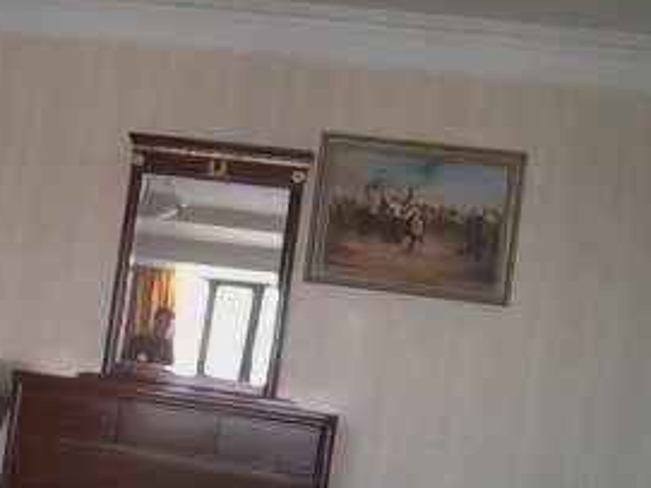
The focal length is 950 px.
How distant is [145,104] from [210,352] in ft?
3.305

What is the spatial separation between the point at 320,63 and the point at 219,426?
4.874 ft

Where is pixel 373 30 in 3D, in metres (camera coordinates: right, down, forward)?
(0.166, -0.816, 3.800)

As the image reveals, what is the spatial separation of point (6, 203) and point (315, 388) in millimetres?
1415

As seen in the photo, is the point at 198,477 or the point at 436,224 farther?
the point at 436,224

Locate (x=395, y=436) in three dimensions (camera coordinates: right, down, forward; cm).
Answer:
(25.1, 71.7, 357.4)

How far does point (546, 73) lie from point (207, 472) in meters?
1.963

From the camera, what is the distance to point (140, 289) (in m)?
3.592

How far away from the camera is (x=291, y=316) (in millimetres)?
3627

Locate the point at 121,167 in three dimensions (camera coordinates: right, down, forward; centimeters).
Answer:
(-80.6, -30.4, 368.9)

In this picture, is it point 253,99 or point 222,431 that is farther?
point 253,99

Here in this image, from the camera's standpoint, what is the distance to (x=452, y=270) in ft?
12.040

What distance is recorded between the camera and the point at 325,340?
11.873 ft

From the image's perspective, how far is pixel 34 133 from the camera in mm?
3695

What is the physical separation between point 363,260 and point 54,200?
122.7 centimetres

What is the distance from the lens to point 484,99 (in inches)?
148.63

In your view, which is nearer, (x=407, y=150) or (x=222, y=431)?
(x=222, y=431)

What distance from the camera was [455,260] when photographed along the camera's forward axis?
3.675m

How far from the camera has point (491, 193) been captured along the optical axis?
146.34 inches

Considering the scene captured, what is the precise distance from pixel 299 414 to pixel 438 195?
41.62 inches

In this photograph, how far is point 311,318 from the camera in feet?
11.906
